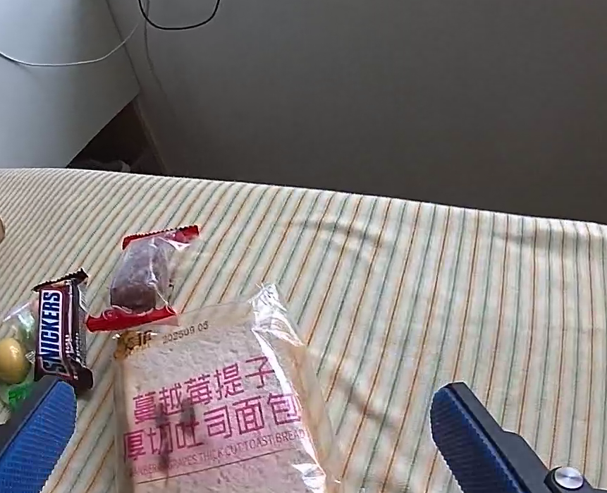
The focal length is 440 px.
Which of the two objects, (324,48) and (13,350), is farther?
(324,48)

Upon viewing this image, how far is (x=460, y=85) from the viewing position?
21.77 inches

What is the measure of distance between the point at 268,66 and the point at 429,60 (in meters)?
0.24

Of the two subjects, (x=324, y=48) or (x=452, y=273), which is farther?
(x=324, y=48)

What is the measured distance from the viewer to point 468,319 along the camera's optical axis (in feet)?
0.68

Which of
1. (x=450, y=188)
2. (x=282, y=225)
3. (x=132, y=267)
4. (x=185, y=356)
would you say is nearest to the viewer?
(x=185, y=356)

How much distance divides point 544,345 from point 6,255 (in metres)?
0.38

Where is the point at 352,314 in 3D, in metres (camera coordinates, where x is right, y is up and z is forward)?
(0.025, -0.035, 0.220)

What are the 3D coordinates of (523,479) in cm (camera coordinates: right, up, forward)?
(4.4, -4.3, 6.7)

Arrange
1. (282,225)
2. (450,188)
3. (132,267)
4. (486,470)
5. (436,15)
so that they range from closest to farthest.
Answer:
1. (486,470)
2. (132,267)
3. (282,225)
4. (436,15)
5. (450,188)

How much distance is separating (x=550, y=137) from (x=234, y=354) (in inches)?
23.19

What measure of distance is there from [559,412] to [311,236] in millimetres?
170

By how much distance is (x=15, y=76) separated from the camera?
0.49 meters

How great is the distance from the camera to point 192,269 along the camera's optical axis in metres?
0.26

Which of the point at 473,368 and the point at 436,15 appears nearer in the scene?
the point at 473,368

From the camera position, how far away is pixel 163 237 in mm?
239

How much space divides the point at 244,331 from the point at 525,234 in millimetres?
176

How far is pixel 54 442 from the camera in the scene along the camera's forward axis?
8.4 centimetres

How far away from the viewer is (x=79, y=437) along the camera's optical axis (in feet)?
0.61

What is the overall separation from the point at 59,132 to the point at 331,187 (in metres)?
0.47

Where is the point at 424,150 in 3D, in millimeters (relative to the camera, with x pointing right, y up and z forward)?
(190, 148, 646)

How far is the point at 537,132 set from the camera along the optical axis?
55.6 centimetres

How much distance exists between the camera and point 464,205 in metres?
0.69
